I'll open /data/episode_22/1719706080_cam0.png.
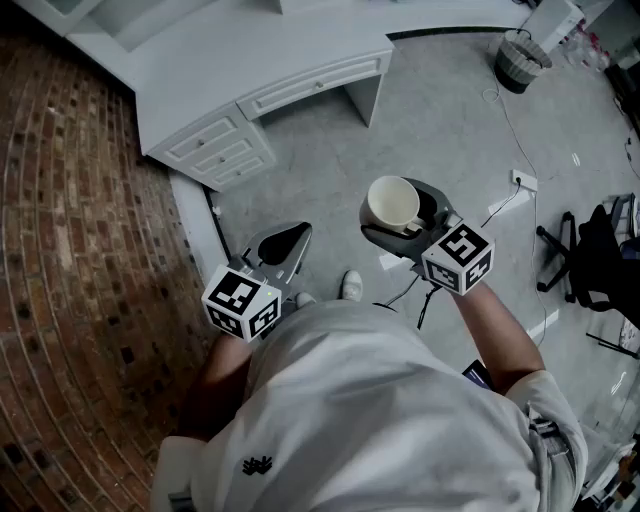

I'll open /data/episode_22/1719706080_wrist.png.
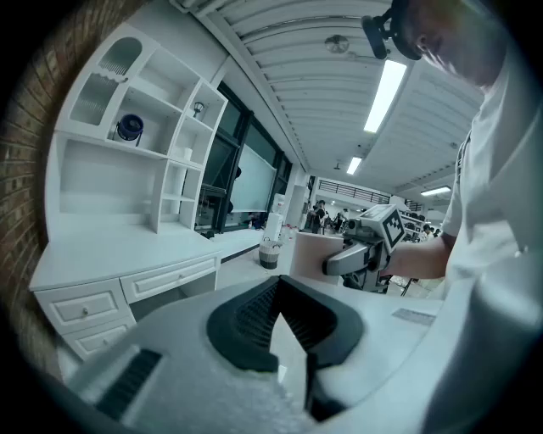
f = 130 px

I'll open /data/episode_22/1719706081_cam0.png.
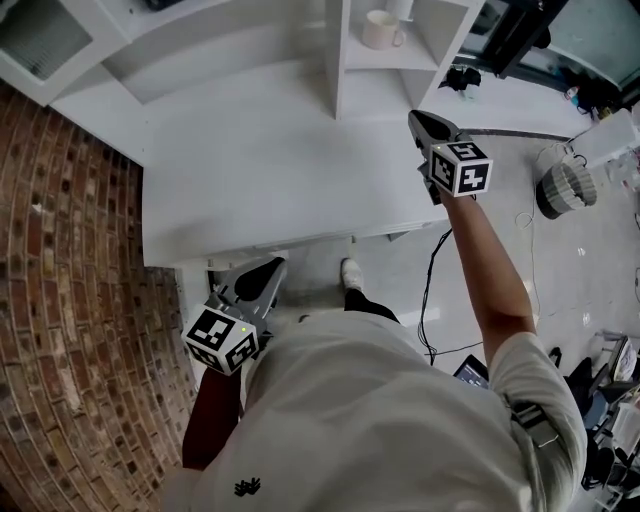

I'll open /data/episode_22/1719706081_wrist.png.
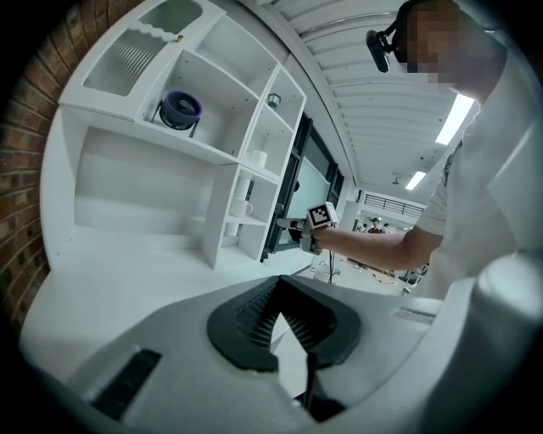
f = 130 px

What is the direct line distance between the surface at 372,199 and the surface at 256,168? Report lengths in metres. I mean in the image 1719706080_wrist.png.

Just about 4.22 m.

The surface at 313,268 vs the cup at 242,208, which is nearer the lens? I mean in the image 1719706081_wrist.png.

That would be the cup at 242,208.

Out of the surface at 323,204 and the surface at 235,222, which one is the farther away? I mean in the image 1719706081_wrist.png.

I think the surface at 235,222.

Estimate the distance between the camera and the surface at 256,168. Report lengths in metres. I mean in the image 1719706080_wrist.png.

Estimated at 2.66 m.

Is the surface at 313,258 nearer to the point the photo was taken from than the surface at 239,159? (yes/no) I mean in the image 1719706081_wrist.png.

No.

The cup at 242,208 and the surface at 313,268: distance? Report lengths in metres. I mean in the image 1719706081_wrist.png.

Roughly 2.37 m in a straight line.

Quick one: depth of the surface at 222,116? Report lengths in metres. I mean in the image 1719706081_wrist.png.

About 0.59 m.

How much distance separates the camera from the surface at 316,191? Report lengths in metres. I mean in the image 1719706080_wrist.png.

Its depth is about 4.62 m.

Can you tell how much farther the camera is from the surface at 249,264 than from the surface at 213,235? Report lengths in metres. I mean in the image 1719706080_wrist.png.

Estimated 0.34 m.

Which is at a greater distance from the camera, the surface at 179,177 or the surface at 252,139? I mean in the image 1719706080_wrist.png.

The surface at 252,139.

